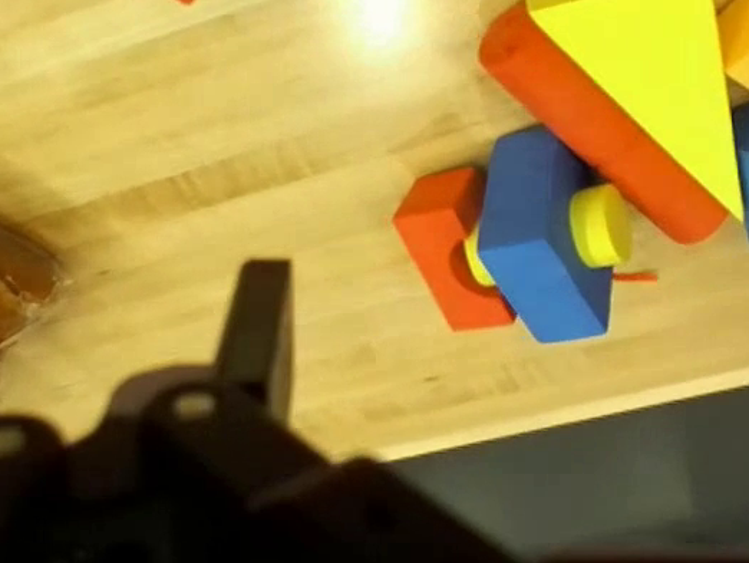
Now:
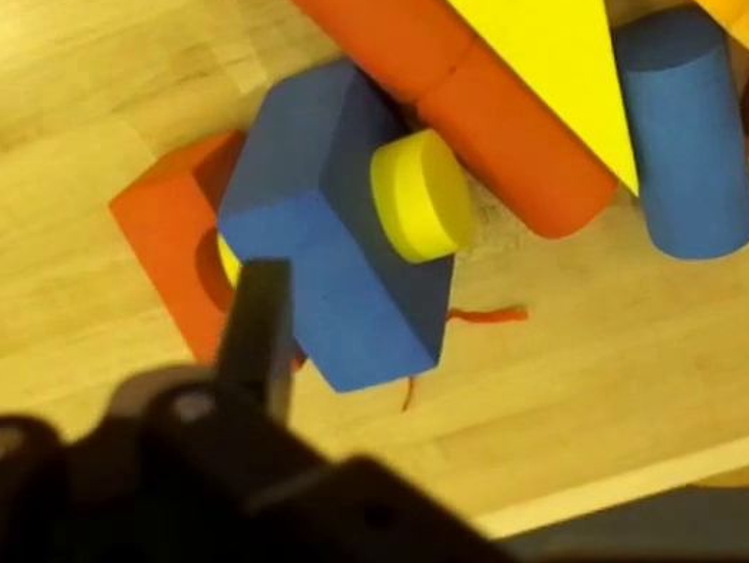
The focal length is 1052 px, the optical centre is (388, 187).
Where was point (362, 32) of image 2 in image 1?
[567, 124]
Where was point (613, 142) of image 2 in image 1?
[730, 196]
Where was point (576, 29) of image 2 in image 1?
[710, 133]
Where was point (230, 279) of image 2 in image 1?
[472, 271]
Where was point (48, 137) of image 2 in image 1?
[344, 165]
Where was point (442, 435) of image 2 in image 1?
[590, 346]
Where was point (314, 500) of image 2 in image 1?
on the gripper
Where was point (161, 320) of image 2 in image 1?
[404, 272]
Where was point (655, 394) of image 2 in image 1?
[744, 325]
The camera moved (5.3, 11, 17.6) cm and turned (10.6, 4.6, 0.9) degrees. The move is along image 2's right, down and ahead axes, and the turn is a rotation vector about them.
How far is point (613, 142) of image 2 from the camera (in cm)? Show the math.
Match in image 1: (730, 196)
Lens distortion: small
With the camera's turn undone = (730, 196) rotated by (-10.6, -4.6, -0.9) degrees = (646, 386)
Parallax in y = 386 - 142 = 244 px
Pixels from centre = 386 - 187 = 199 px
Depth = (focal length × move down - pixels from centre × move ahead) / parallax = (1052 × 11 - 199 × 17.6) / 244 = (11572 - 3502.4) / 244 = 8069.6 / 244 = 33.1 cm
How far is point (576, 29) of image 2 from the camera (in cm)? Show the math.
Match in image 1: (710, 133)
Lens distortion: small
With the camera's turn undone = (710, 133) rotated by (-10.6, -4.6, -0.9) degrees = (622, 323)
Parallax in y = 323 - 29 = 294 px
Pixels from centre = 323 - 187 = 136 px
Depth = (focal length × move down - pixels from centre × move ahead) / parallax = (1052 × 11 - 136 × 17.6) / 294 = (11572 - 2393.6) / 294 = 9178.4 / 294 = 31.2 cm
